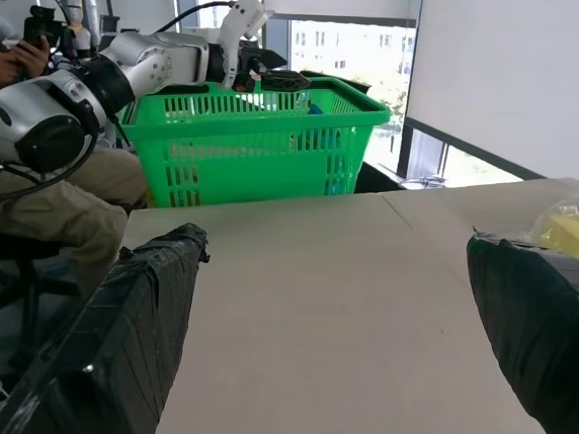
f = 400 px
300 mm: is pixel column 337, row 97 farther than that from the camera? Reply YES or NO. -> YES
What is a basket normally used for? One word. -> Carrying
In this picture, how far from the camera is the green basket seen at column 258, row 144? -> Roughly 514 mm from the viewpoint.
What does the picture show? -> A robot arm reaches over a green plastic basket beside a pale tabletop, with a person sitting at the left, windows behind, and two black-wrapped gripper fingers in the foreground.
Depth order question: does pixel column 564, row 220 come after pixel column 345, row 410 going away from the camera? Reply YES or NO. -> YES
Along the viewing direction, how far away is pixel column 397, row 387? -> It's roughly 280 mm from the lens.
